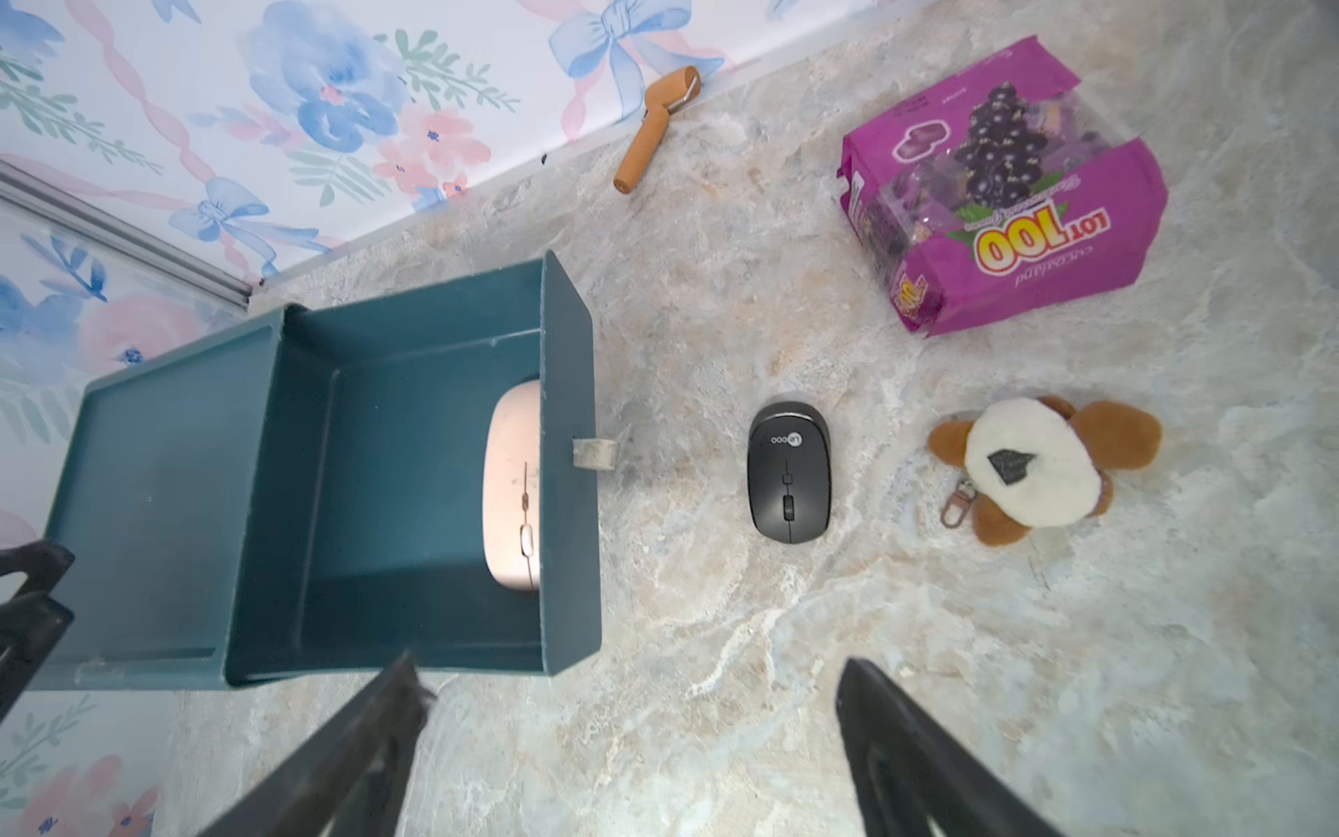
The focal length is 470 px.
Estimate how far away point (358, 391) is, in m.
0.32
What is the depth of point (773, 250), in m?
0.42
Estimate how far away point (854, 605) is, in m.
0.33
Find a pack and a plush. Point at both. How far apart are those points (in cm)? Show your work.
Pack: pixel (1001, 204), depth ≈ 30.8 cm
Plush: pixel (1045, 464), depth ≈ 28.1 cm
Gap in the image plane ≈ 15.8 cm
Depth gap = 30.8 - 28.1 = 2.7 cm
Total distance = √(gap in the image plane² + depth gap²) = √(15.8² + 2.7²) = 16.0 cm
